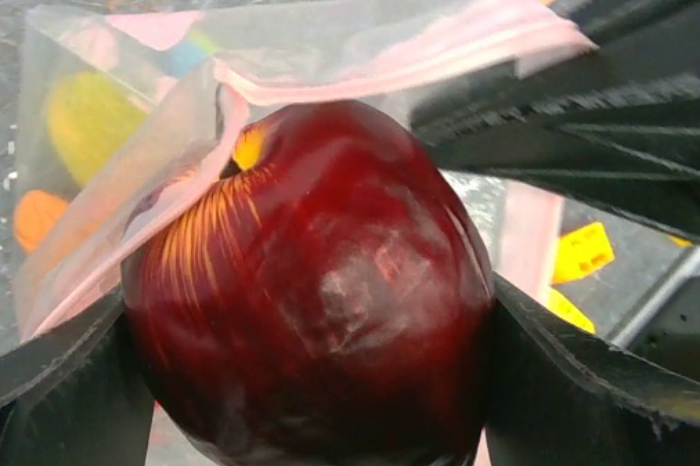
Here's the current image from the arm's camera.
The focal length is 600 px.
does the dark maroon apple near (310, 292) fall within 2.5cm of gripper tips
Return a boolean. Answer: false
